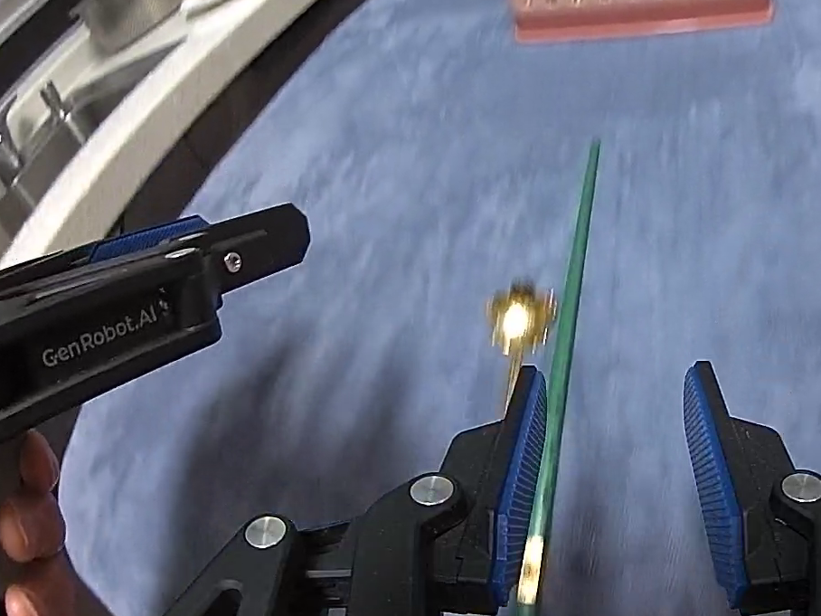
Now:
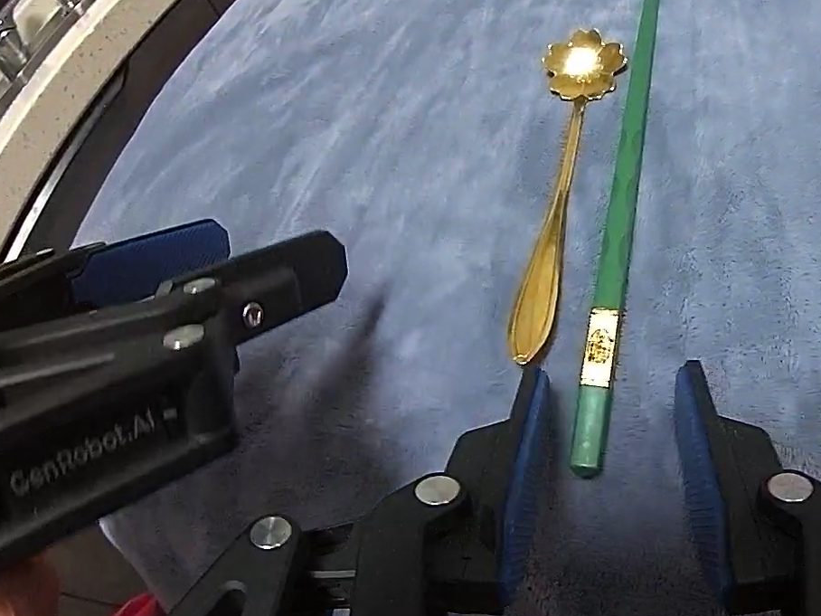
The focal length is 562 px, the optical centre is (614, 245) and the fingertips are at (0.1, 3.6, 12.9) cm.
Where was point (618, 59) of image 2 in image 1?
[548, 312]
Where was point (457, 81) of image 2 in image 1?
[419, 318]
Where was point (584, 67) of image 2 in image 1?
[519, 325]
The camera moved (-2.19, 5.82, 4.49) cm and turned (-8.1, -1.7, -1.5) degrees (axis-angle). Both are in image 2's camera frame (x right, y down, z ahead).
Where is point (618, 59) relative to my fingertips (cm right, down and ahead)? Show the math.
In image 1: (548, 312)
Lens distortion: small
Corrected for the turn = (548, 312) rotated by (8.1, 1.7, 1.5) degrees = (565, 231)
Shift in y = 231 − 59 = 172 px
Pixels from centre = 231 − 245 = -14 px
Depth = (focal length × move down − pixels from centre × move ahead) ÷ shift = (562 × 5.82 − (-14) × 4.49) ÷ 172 = (3270.84 − (-62.86)) ÷ 172 = 3333.7 ÷ 172 = 19.4 cm
Right of the camera ≈ 0.2 cm
Down from the camera ≈ -6.7 cm
Offset = (right, down, depth) − fingertips = (0.2, -6.7, 19.4) − (0.1, 3.6, 12.9) = (0.1, -10.3, 6.5) cm
Between the fingers? no
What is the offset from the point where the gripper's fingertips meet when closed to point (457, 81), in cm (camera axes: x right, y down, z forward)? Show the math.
In image 1: (419, 318)
Lens distortion: too large to triangulate
Depth ≈ 20.3 cm
Right of the camera ≈ -6.0 cm
Down from the camera ≈ -6.3 cm
Offset = (right, down, depth) − fingertips = (-6.0, -6.3, 20.3) − (0.1, 3.6, 12.9) = (-6.1, -9.9, 7.4) cm
Between the fingers? no
